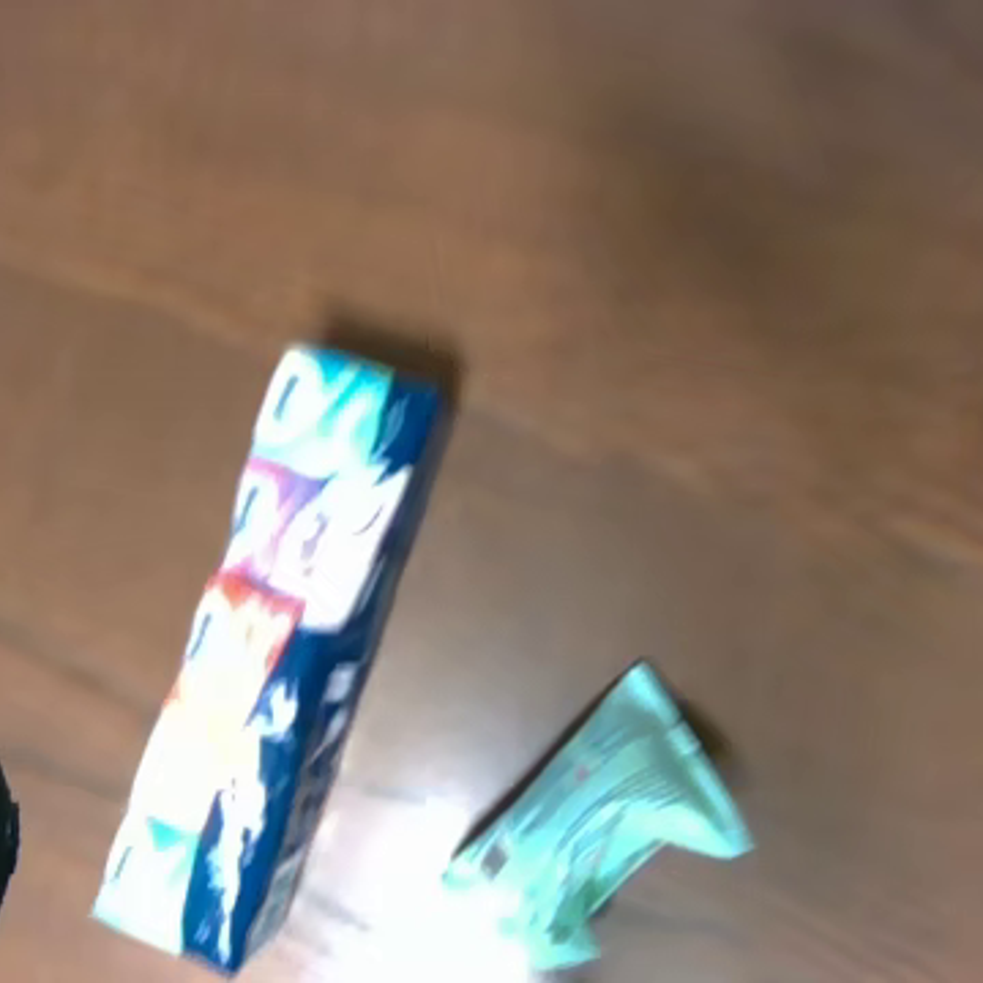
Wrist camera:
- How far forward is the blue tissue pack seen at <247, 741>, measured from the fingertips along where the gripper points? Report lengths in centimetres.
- About 21.8 cm
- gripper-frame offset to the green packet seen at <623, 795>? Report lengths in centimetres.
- Right by 7.9 cm, then down by 19.9 cm, then forward by 20.0 cm
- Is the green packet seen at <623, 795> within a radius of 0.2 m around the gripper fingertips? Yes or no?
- No
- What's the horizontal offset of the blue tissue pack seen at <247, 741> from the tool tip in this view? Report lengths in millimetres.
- Left by 77 mm
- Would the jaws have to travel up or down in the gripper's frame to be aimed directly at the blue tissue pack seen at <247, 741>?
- Down
